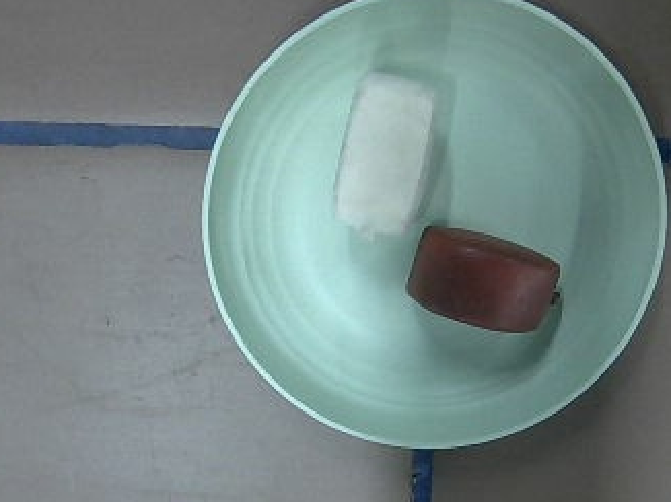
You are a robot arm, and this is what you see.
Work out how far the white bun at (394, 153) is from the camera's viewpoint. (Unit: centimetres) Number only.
39.1
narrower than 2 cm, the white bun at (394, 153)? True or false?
false
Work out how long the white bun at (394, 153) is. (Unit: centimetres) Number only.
6.6
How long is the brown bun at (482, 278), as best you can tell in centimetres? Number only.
6.3
